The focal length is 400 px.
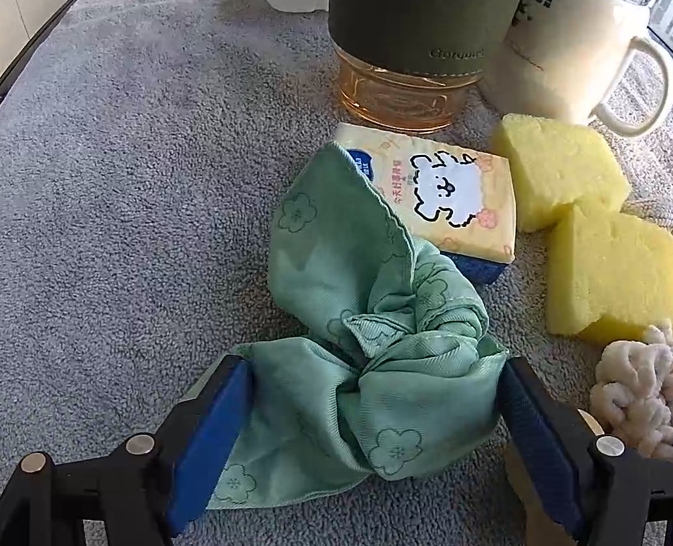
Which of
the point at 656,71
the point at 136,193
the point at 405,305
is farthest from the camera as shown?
the point at 656,71

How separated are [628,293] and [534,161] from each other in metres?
0.069

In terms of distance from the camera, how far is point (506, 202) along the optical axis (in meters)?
0.144

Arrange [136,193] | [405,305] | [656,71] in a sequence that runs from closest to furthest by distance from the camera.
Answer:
[405,305], [136,193], [656,71]

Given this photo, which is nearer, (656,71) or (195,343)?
(195,343)

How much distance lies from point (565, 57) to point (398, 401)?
0.605 feet

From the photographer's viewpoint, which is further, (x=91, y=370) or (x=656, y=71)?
(x=656, y=71)

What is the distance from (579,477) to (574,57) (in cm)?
19.3

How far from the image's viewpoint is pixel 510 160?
158 mm

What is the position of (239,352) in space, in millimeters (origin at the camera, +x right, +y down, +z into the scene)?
(-29, 24, 117)

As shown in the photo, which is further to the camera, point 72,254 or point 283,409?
point 72,254

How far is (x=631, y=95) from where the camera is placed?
0.240 metres

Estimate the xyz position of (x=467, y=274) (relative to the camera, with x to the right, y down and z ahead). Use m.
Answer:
(0.049, 0.001, 0.148)

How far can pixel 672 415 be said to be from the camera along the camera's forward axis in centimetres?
9.7

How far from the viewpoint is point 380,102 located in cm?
18.3

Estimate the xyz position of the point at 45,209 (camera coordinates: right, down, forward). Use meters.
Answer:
(-0.148, -0.030, 0.163)

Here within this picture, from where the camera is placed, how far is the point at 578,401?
0.131 metres

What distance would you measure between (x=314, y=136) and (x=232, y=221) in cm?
6.2

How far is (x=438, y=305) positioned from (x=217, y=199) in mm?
109

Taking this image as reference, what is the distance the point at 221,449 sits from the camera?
90 millimetres

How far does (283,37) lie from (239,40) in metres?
0.030

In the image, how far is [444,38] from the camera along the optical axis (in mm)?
141

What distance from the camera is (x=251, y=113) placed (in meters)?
0.197
